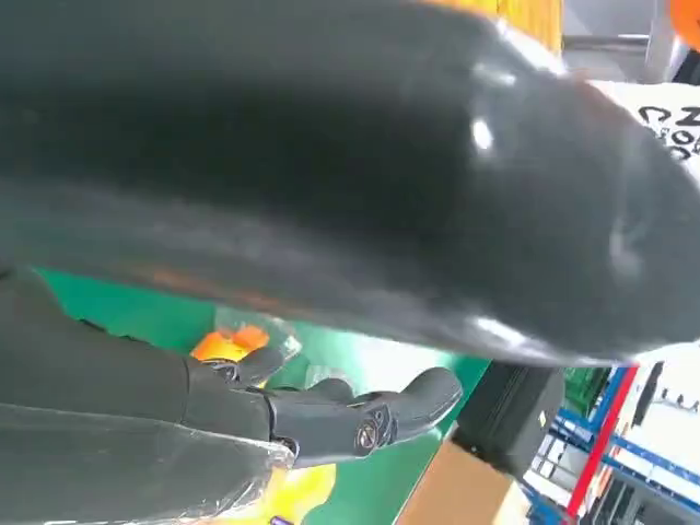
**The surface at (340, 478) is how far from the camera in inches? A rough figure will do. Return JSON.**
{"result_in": 21}

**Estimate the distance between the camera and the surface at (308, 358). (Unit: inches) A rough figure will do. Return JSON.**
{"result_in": 16}

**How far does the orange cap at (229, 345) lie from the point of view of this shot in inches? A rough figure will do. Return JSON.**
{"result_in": 11}

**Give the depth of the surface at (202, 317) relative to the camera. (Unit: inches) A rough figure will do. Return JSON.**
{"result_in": 12}

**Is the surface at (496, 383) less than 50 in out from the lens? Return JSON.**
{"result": true}

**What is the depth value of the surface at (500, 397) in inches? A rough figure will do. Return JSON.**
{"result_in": 30}

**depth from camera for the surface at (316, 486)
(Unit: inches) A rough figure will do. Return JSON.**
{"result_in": 14}

